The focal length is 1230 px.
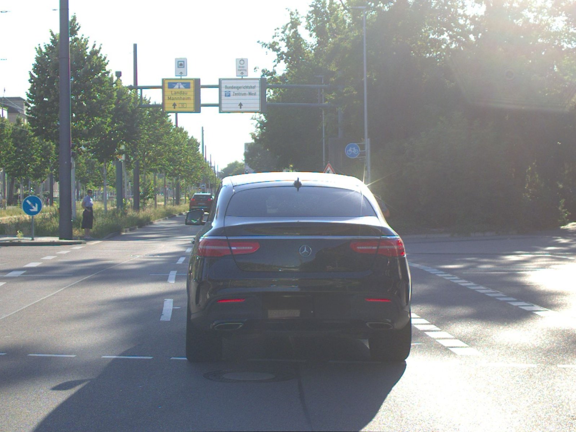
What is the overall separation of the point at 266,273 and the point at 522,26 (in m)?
48.8

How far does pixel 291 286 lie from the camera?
32.3ft

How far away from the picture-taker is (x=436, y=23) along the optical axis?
5746cm

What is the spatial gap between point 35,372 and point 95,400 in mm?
1611

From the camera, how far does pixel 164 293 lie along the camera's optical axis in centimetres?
1882

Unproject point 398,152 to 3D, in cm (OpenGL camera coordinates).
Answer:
(415, 237, -4630)

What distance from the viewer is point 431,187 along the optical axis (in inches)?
1753

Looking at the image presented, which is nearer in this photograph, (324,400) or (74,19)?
(324,400)

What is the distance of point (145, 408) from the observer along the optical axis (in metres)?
9.07

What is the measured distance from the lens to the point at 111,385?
395 inches

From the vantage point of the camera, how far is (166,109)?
2975 inches

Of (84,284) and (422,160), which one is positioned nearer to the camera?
(84,284)

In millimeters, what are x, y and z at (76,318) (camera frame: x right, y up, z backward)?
(-2610, -1251, -15220)

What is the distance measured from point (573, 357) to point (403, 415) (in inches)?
121

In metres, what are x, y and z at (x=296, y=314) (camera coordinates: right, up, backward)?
(0.07, -0.78, -9.87)

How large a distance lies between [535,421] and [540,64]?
4634 centimetres

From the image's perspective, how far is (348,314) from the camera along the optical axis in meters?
9.91

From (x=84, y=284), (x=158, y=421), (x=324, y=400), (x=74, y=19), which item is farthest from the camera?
(x=74, y=19)

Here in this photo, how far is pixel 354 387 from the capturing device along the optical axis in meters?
9.94

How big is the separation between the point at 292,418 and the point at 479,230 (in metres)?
34.9

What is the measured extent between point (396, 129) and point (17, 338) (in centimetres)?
3944

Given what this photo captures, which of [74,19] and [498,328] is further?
[74,19]

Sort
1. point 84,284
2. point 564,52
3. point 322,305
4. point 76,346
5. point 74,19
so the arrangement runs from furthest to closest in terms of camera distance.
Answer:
1. point 564,52
2. point 74,19
3. point 84,284
4. point 76,346
5. point 322,305
